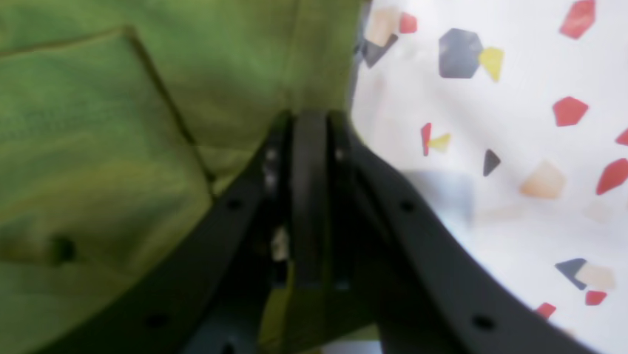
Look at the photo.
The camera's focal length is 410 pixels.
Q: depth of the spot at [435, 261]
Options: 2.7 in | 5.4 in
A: 2.7 in
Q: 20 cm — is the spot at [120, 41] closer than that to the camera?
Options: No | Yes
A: Yes
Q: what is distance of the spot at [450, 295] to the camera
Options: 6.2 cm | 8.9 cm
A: 6.2 cm
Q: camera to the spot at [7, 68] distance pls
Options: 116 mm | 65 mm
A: 116 mm
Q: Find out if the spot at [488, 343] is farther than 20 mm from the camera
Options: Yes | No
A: Yes
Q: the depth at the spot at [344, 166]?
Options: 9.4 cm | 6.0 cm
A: 9.4 cm
